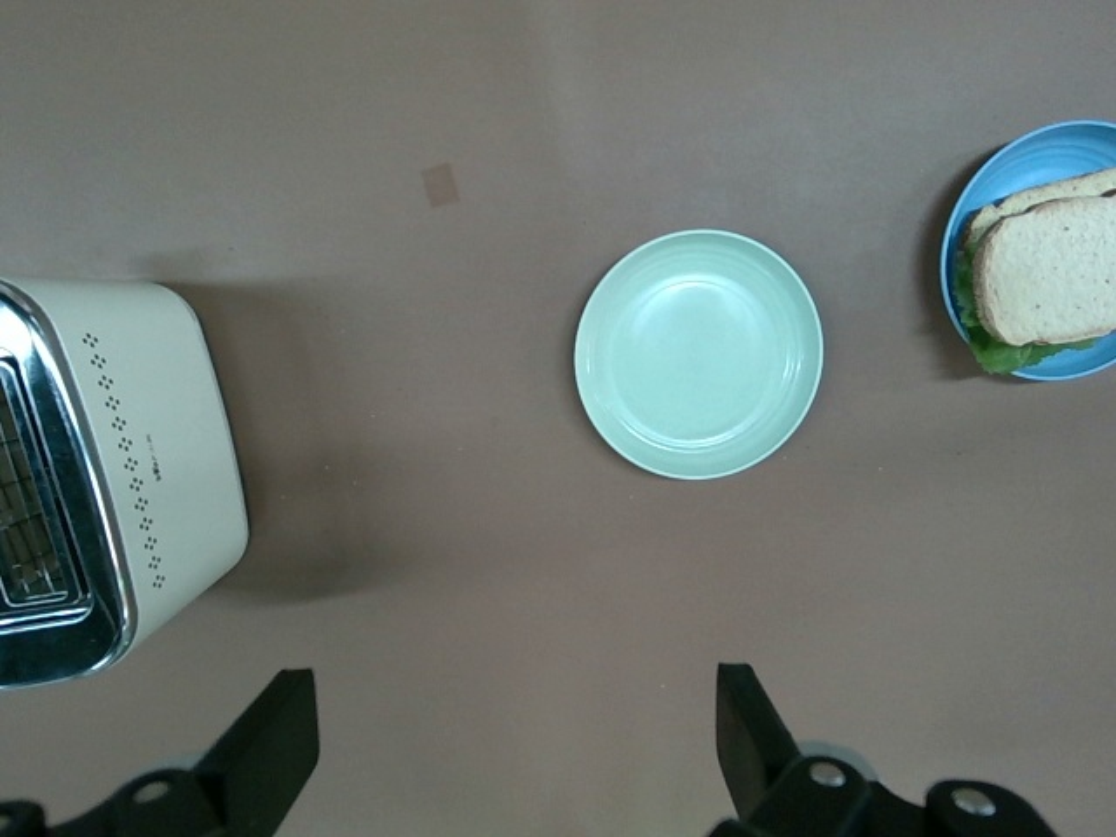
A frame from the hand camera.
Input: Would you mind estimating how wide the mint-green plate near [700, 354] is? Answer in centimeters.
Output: 20.1 cm
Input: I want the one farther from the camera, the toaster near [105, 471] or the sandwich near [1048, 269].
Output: the sandwich
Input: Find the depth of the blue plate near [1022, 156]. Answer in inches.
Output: 20.7 in
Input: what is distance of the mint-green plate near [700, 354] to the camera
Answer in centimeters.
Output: 55.3 cm
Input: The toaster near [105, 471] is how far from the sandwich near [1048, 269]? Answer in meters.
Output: 0.649 m
